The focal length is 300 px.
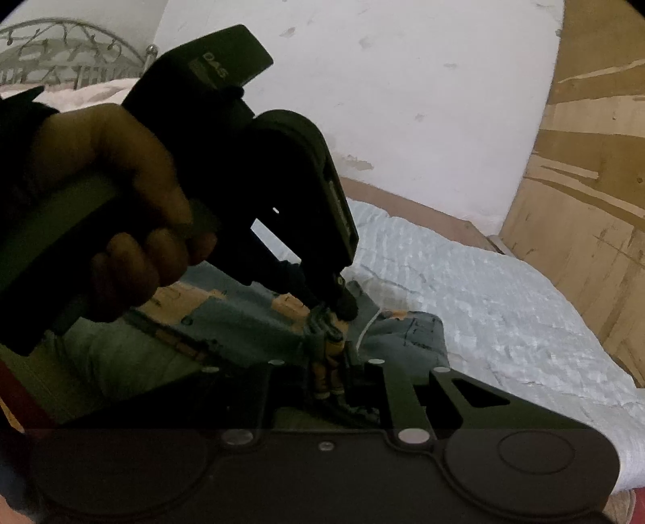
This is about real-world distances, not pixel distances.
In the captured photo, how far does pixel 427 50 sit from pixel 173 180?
1.536 metres

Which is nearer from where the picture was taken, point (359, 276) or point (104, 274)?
point (104, 274)

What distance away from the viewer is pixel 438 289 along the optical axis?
1.349 feet

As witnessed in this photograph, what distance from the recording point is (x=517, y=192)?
1.249 m

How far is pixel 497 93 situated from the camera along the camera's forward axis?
1094 millimetres

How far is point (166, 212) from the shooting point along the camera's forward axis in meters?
0.110

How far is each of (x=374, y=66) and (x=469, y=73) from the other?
466mm

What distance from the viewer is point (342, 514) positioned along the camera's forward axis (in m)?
0.040

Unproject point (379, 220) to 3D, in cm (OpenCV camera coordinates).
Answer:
(10.8, -11.9, 60.1)

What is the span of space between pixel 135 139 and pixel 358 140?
1.416m

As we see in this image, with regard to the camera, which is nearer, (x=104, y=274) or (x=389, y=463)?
(x=389, y=463)

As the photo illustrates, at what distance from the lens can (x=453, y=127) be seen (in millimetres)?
1226

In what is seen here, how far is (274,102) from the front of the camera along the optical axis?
1.347m

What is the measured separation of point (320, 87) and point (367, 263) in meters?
1.260

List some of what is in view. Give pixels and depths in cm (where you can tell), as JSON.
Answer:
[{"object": "pants", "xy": [242, 319]}, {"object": "metal headboard", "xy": [61, 44]}, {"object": "white wall", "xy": [403, 101], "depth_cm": 122.8}, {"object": "bed cover", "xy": [504, 306], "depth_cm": 42.5}]

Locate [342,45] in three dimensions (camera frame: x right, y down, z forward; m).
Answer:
(0.076, -1.142, 1.162)

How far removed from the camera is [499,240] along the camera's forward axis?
126.5cm
